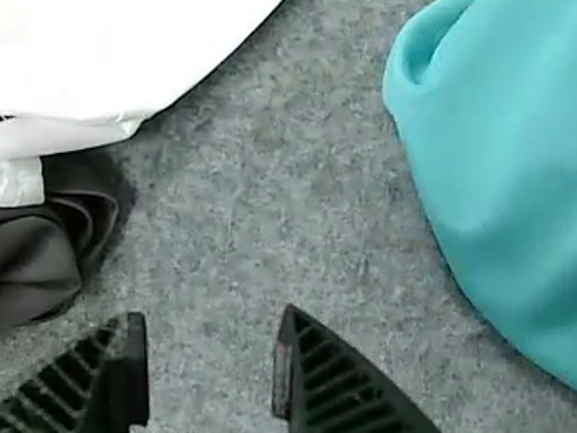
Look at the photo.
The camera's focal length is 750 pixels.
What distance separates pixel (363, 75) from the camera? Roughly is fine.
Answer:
Approximately 29 cm.
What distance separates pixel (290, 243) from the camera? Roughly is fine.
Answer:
Approximately 28 cm.
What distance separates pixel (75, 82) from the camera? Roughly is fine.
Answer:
Approximately 26 cm.
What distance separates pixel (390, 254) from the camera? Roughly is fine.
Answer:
Approximately 28 cm.
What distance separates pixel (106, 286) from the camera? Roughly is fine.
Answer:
Approximately 28 cm.
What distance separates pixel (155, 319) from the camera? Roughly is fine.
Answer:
Approximately 28 cm.
